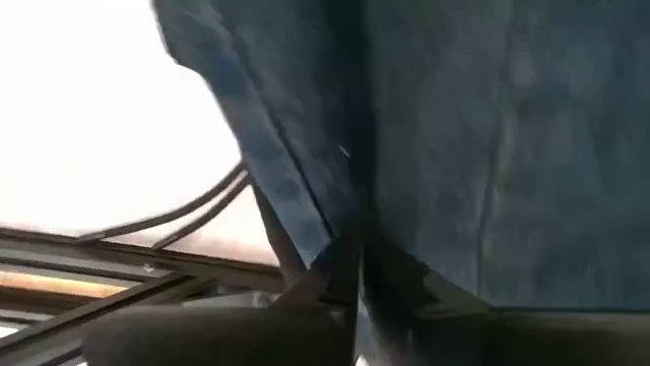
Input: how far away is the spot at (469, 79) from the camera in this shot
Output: It's about 13.1 cm away.
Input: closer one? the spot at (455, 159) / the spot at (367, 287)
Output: That would be the spot at (367, 287).
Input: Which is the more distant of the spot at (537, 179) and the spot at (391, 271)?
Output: The farther one is the spot at (537, 179).
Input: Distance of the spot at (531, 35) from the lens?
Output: The depth is 12.6 cm.
